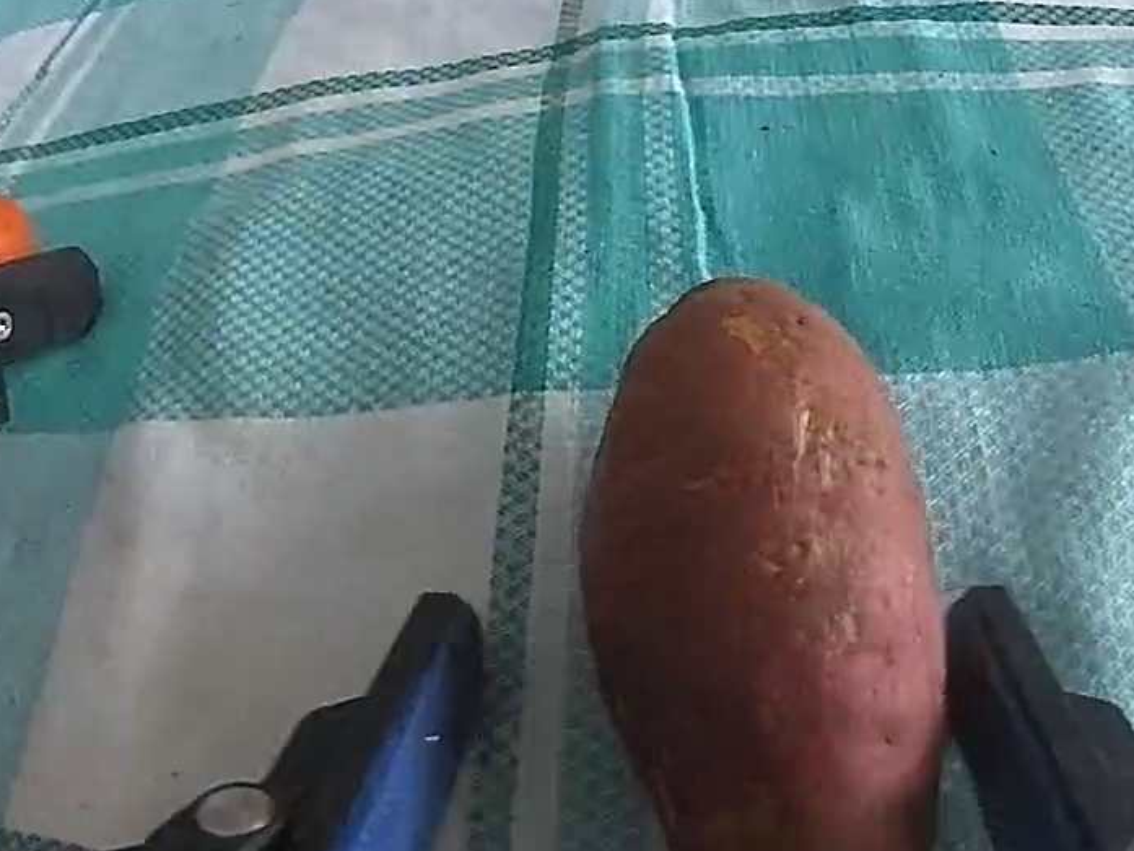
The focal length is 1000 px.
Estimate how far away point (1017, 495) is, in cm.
13.5
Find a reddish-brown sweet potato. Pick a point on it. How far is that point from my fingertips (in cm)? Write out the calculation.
Where the fingertips would meet: at (716, 634), depth ~ 12.9 cm
Reddish-brown sweet potato: at (758, 570), depth ~ 9.3 cm
Forward = object depth - fingertip depth = 9.3 - 12.9 = -3.6 cm
Right of the fingertips ~ 0.4 cm
Down from the fingertips ~ -1.6 cm
Distance = sqrt(forward**2 + right**2 + down**2) = sqrt((-3.6)**2 + 0.4**2 + (-1.6)**2) = 4.0 cm
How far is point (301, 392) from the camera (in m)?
0.16
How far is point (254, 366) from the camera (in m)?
0.16
